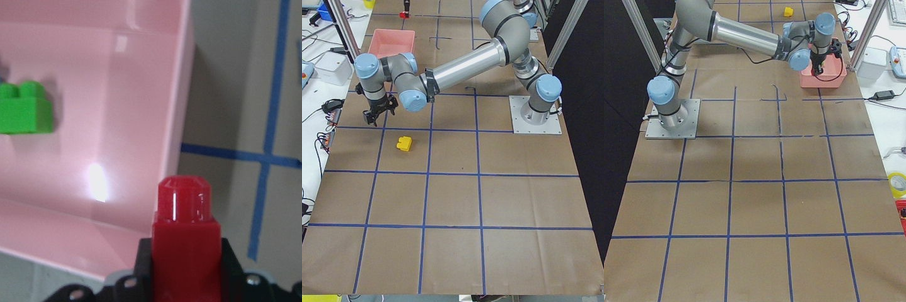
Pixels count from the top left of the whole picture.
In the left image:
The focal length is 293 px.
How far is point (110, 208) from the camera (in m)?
0.339
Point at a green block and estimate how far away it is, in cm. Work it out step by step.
Position in the image: (21, 114)
Edges: (19, 84), (21, 134)
Size in the image = √((21 − 19)² + (134 − 84)²) = 50 px
Real size ≈ 5.9 cm
Depth = focal length × real size / size in the image = 293 × 5.9 / 50 = 34.6 cm
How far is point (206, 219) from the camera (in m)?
0.140
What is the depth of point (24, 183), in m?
0.365
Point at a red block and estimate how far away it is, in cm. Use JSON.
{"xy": [184, 241], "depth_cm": 13.4}
